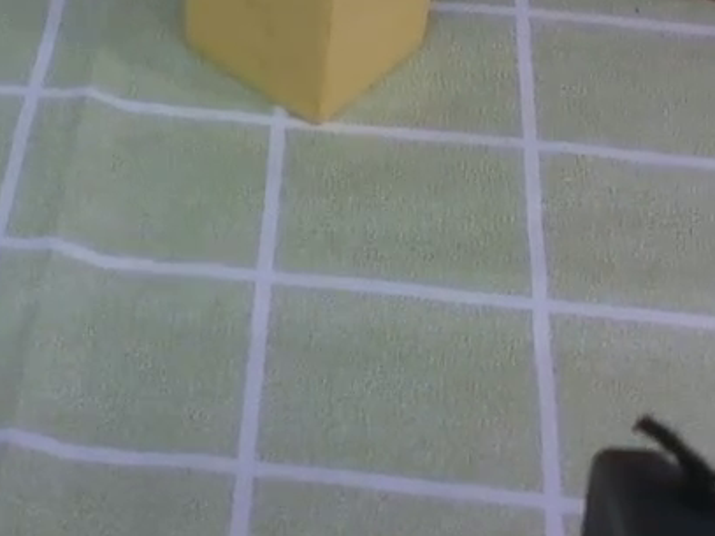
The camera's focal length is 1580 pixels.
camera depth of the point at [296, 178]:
0.29 meters
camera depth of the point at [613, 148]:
0.31 meters
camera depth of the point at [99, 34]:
0.31 meters
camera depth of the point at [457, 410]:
0.26 meters
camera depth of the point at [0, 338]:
0.26 meters
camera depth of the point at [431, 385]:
0.27 meters
